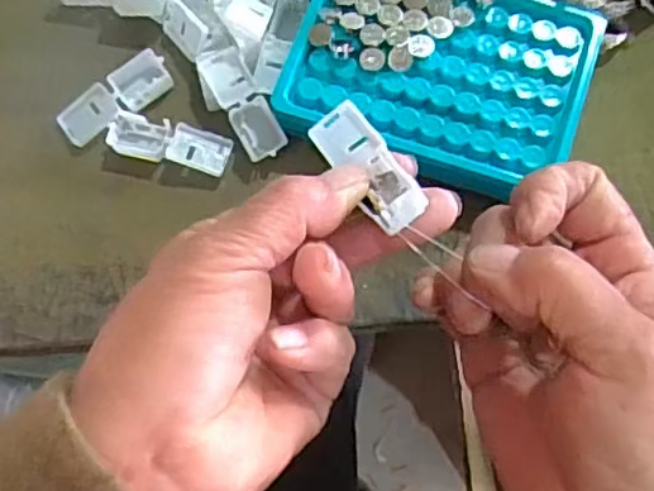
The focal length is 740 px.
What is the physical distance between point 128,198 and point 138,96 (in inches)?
1.91

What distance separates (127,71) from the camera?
1.133 feet

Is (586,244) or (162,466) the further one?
(586,244)

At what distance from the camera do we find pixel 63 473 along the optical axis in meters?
0.188

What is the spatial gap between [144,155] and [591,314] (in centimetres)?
21.7

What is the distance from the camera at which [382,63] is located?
0.330 m

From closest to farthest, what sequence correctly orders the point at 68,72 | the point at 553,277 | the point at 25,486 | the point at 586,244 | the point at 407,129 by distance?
the point at 25,486, the point at 553,277, the point at 586,244, the point at 407,129, the point at 68,72

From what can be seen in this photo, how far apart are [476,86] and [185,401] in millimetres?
201

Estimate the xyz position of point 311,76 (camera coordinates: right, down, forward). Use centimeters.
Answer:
(-0.7, -7.6, 33.5)

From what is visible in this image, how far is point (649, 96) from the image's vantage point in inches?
13.69

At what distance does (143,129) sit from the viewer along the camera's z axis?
1.126ft

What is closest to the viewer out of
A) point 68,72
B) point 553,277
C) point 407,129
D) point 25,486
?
point 25,486

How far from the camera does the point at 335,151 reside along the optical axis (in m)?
0.257

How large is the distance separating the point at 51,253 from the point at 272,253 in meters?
0.154

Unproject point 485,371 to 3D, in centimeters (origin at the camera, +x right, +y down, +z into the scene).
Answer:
(5.8, 4.6, 27.0)

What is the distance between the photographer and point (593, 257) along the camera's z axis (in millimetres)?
245

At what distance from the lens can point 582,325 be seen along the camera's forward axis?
0.209 meters

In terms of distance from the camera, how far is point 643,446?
0.664 feet

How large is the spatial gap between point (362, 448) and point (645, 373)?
0.799 m

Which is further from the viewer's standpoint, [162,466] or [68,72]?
[68,72]

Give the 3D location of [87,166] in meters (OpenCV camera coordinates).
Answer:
(-0.110, -0.036, 0.344)

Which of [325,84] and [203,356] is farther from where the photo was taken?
[325,84]
